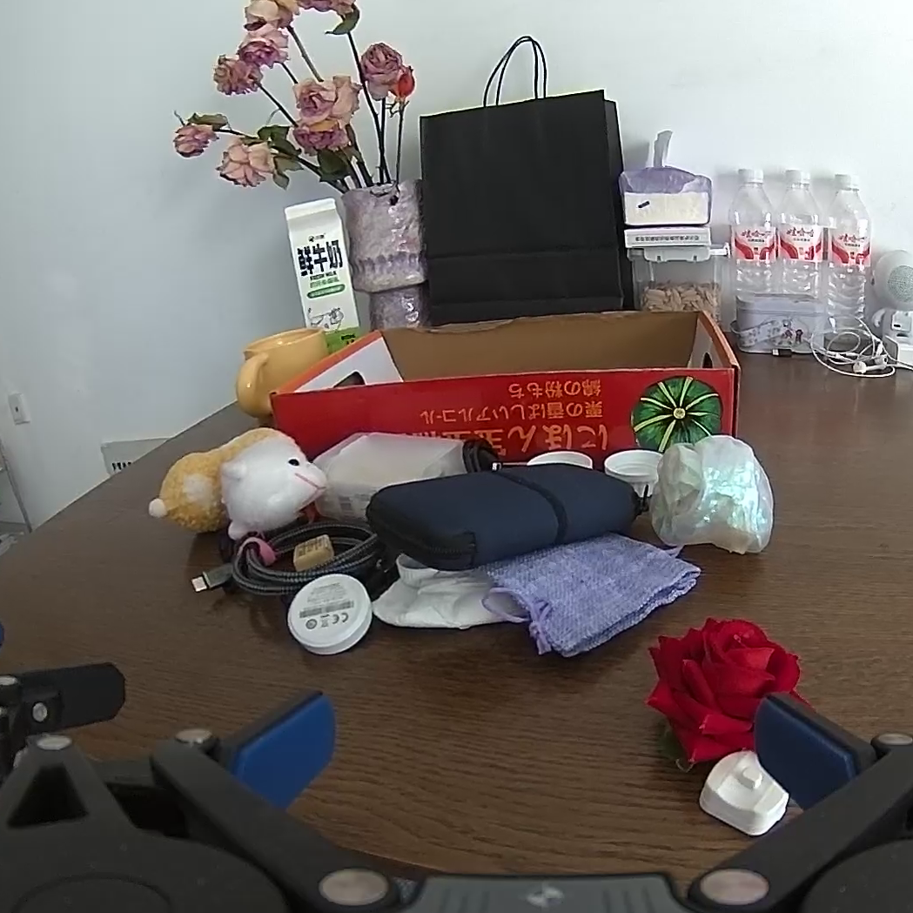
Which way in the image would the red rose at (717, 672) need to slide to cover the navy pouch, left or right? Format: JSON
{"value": "left"}
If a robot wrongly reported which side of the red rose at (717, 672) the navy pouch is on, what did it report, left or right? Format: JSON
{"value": "right"}
